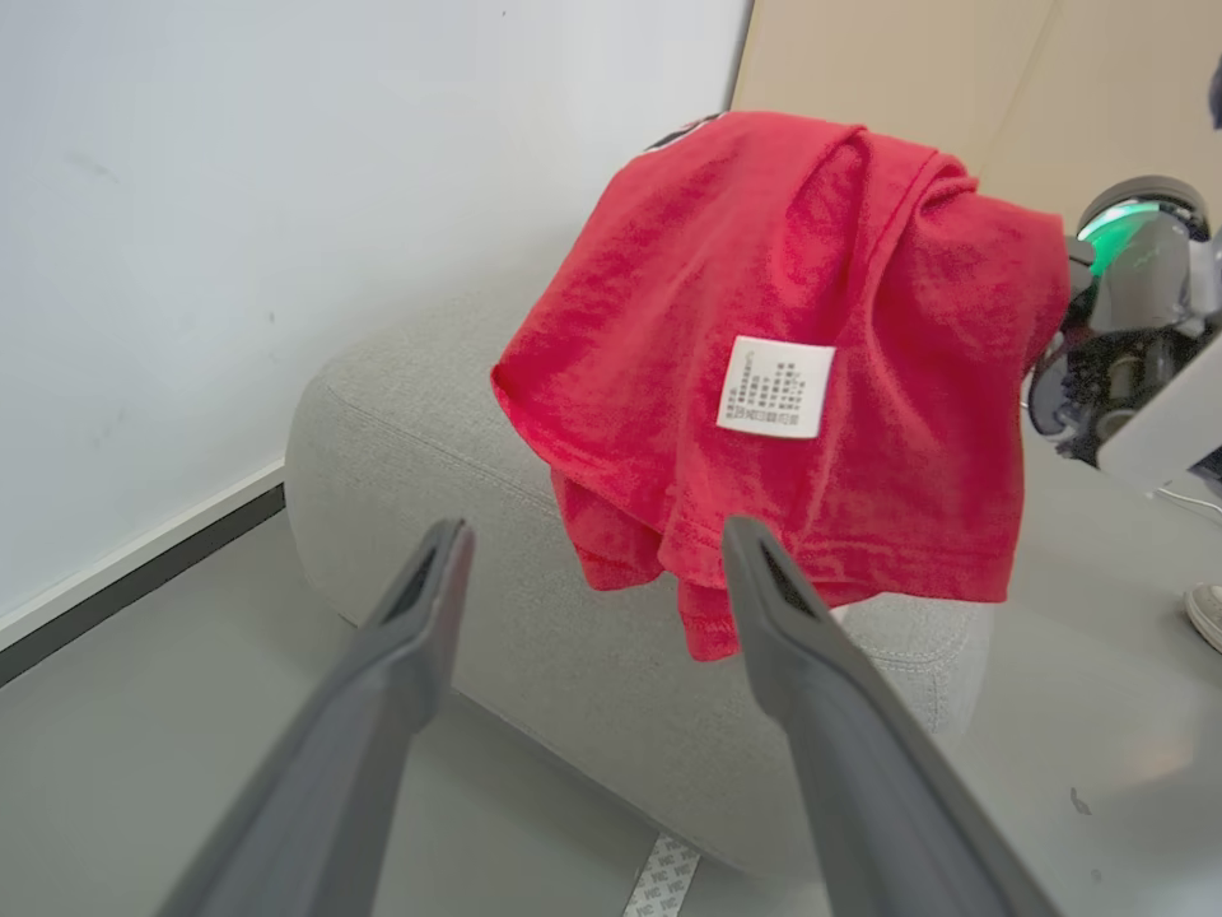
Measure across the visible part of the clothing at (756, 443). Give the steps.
True size ≈ 18.8 cm
Edge pixels: (711, 660), (824, 121)
Size in the image = √((824 − 711)² + (660 − 121)²) = 551 px
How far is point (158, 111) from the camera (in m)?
0.51
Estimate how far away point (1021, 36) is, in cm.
112.8
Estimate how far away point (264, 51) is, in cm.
56.4
